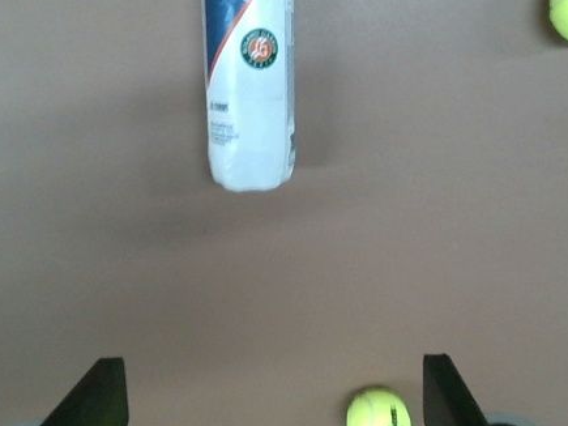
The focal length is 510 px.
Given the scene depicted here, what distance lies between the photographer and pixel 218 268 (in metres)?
0.524

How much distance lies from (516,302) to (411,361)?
0.423 feet

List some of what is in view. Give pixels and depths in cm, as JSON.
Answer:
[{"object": "tennis can", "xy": [247, 47], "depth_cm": 37.5}]

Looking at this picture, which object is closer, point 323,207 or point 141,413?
point 323,207

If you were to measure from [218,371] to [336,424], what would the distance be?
15.0 cm

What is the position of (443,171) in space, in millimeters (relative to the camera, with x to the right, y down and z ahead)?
(154, -40, 481)

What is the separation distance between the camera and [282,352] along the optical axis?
557mm

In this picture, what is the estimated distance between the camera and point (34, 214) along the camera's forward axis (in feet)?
1.666

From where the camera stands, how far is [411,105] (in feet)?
1.507

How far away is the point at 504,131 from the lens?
0.465 meters

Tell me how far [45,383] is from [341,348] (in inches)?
12.92

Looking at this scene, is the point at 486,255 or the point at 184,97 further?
the point at 486,255

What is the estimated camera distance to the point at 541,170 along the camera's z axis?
0.478m

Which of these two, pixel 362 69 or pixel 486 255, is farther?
pixel 486 255

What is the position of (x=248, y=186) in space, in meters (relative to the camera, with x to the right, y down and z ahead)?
(-0.029, -0.023, 0.421)

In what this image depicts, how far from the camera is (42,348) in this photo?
562 mm

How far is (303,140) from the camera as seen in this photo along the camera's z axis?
47.5 centimetres

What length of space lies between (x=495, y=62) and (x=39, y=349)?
54.9cm
